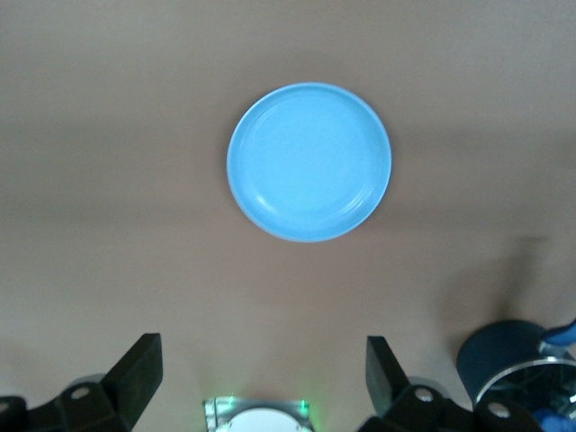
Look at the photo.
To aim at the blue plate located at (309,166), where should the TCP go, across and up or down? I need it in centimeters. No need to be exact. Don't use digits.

right: four centimetres; up: nine centimetres

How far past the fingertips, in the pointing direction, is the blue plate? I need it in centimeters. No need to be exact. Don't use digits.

twenty-eight centimetres

